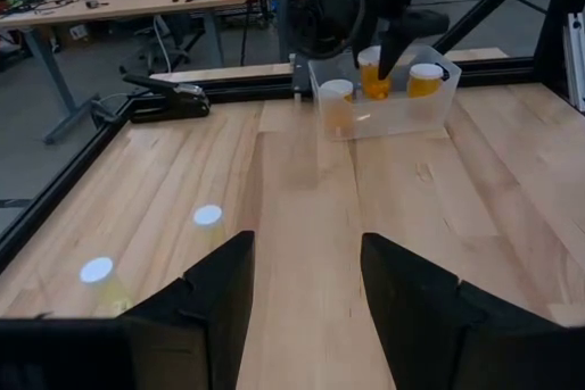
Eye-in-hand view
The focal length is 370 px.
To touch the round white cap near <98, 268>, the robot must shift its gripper 0.159 m left, 0.107 m down and 0.161 m forward.
